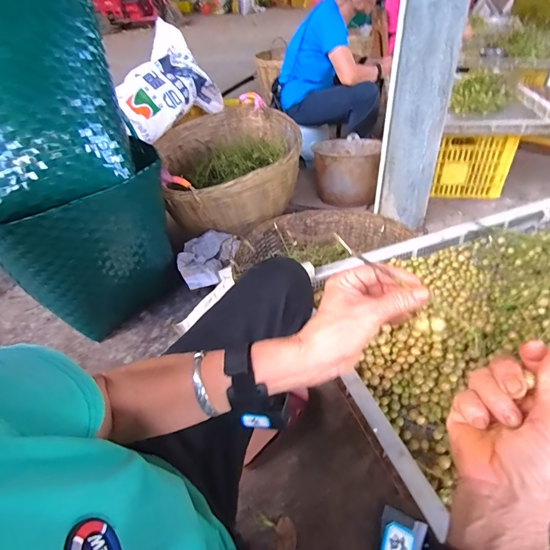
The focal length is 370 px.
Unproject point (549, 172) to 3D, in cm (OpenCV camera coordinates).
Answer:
(150.3, -56.4, 200.9)

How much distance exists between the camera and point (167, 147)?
1.51 m

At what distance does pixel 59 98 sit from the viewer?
74.0 centimetres

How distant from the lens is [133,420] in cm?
32.4

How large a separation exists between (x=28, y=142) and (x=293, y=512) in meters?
0.92

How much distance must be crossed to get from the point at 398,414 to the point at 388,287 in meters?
0.26

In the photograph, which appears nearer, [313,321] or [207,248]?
[313,321]

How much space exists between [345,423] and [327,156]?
102.3 cm

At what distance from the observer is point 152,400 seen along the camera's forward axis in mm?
316

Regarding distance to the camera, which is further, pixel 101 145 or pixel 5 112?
pixel 101 145

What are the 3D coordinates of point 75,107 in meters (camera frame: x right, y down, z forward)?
(-0.424, -0.356, 0.769)

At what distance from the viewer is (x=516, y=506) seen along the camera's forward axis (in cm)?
24.1

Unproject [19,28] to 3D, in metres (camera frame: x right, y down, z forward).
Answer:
(-0.458, -0.441, 0.647)

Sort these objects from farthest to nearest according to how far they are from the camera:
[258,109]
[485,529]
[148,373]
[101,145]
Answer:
[258,109] → [101,145] → [148,373] → [485,529]

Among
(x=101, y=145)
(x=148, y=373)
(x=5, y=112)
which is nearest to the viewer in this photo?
(x=148, y=373)

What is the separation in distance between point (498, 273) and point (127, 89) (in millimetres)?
1525

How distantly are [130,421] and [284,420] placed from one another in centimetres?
14.2

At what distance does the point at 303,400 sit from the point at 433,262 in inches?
17.01

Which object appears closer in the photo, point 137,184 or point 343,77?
point 137,184

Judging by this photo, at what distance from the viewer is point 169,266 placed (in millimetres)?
1188

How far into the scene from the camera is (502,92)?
1.74 meters

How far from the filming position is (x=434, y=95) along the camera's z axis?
111.1 cm

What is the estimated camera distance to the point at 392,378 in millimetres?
557
